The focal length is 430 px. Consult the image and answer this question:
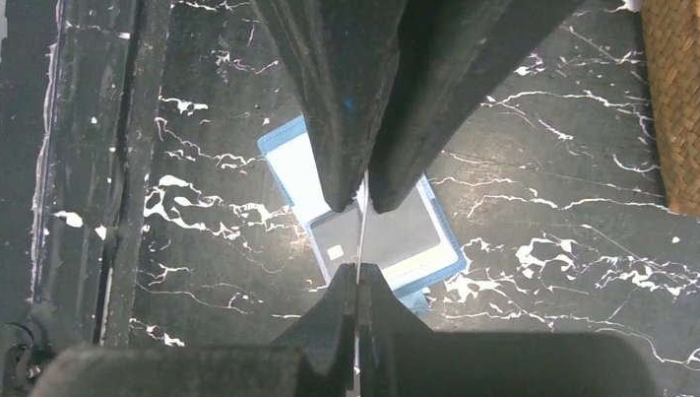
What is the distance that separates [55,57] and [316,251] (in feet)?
0.94

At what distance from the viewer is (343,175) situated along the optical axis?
101 mm

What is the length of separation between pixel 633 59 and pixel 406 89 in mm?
290

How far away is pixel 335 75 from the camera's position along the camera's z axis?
0.235ft

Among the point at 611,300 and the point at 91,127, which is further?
the point at 91,127

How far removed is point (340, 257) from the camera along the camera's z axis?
0.32 meters

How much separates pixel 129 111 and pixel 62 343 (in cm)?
22.5

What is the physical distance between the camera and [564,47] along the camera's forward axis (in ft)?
0.99

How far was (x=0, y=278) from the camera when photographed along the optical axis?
403mm

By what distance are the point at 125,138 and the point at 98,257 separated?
111mm

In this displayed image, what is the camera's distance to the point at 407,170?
10.3 cm

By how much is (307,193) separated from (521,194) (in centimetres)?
16.0

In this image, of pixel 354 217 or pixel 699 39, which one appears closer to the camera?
pixel 699 39

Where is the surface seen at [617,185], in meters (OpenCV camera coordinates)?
(0.192, -0.009, 0.298)

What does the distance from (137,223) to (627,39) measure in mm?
409

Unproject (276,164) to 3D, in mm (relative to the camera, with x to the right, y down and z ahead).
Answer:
(-55, -25, 321)

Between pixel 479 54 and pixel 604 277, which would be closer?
pixel 479 54

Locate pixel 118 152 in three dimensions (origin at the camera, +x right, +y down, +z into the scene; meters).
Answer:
(-0.201, -0.040, 0.378)

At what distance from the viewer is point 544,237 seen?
1.016 ft

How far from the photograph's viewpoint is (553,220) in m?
0.31

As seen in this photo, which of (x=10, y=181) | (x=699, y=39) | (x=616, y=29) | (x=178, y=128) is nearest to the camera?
(x=699, y=39)

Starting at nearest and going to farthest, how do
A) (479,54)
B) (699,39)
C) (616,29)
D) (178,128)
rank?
(479,54)
(699,39)
(616,29)
(178,128)

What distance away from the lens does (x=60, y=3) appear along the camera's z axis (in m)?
0.38
